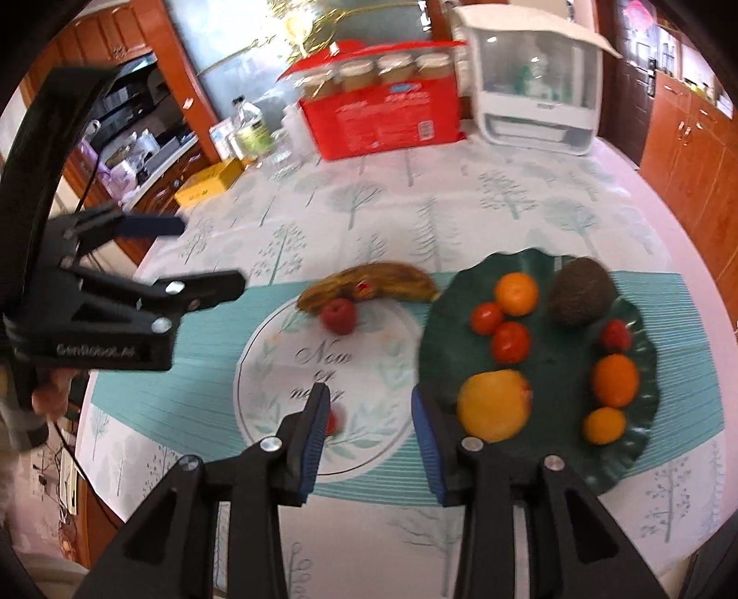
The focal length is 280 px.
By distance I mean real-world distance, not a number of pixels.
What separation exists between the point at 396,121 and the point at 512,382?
0.48 metres

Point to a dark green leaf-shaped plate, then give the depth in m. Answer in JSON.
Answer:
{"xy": [446, 298], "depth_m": 0.250}

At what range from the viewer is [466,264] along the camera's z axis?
297mm

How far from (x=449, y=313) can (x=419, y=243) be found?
118 mm

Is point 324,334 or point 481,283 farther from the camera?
point 324,334

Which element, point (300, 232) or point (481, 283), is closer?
point (481, 283)

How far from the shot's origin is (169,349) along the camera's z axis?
87 mm

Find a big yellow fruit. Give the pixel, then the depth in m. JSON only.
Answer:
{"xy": [496, 405], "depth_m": 0.167}

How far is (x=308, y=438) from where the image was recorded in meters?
0.08

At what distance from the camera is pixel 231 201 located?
1.729ft

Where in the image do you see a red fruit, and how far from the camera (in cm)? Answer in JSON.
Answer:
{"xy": [339, 315], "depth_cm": 26.5}

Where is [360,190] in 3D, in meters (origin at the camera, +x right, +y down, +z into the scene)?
(-0.017, -0.206, 0.424)

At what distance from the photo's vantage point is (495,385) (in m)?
0.17

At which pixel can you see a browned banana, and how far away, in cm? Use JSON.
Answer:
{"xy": [369, 282], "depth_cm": 27.5}

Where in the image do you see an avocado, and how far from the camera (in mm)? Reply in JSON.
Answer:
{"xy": [579, 292], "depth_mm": 192}

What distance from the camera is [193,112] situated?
51.9 centimetres

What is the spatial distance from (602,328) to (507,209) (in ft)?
0.69

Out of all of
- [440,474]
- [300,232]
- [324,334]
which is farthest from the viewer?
[300,232]

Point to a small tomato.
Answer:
(335, 421)

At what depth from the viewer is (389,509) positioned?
0.611 feet

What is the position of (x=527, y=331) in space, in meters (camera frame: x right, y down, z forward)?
(0.131, 0.013, 0.209)

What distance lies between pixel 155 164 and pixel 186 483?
6.158ft

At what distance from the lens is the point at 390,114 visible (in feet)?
1.34
